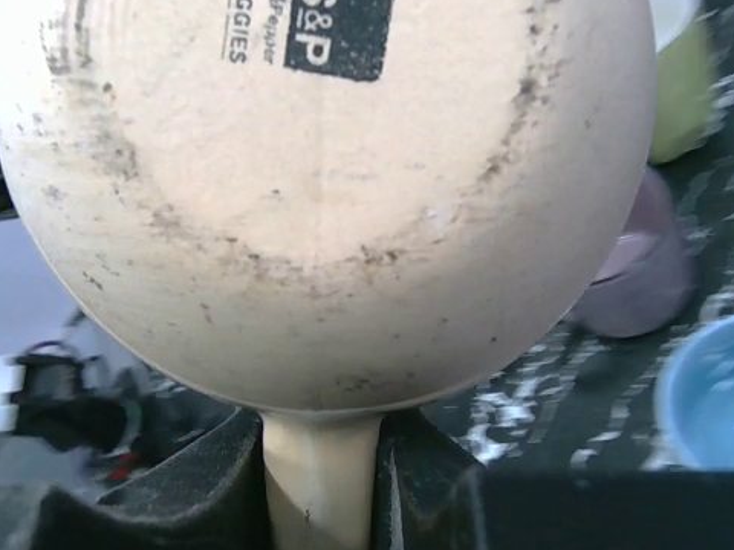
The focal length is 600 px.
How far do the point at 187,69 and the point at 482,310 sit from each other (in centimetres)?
4.4

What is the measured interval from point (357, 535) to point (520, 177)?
0.201ft

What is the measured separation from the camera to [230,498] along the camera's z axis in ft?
0.224

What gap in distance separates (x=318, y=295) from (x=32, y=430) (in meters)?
0.645

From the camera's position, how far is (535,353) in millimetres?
436

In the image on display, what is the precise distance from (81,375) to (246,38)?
25.95 inches

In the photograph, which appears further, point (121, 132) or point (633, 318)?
point (633, 318)

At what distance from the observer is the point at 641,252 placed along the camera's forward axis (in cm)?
33.4

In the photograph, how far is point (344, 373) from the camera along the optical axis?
0.075 m

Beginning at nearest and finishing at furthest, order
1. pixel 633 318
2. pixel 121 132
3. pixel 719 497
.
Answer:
pixel 719 497, pixel 121 132, pixel 633 318

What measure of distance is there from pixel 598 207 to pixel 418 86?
0.027 meters

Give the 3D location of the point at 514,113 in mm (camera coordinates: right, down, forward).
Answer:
(16, -18, 68)

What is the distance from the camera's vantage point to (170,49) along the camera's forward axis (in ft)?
0.221

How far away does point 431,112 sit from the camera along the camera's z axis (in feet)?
0.221

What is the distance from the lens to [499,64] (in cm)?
6.8

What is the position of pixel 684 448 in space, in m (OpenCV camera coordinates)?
(0.148, 0.081, 0.274)

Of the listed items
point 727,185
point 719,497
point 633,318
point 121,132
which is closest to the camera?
point 719,497

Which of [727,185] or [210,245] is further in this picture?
[727,185]

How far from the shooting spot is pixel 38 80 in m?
0.068

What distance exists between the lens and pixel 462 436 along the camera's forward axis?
1.441ft

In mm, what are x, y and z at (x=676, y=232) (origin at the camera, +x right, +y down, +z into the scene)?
(176, -24, 343)

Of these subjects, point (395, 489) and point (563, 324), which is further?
point (563, 324)
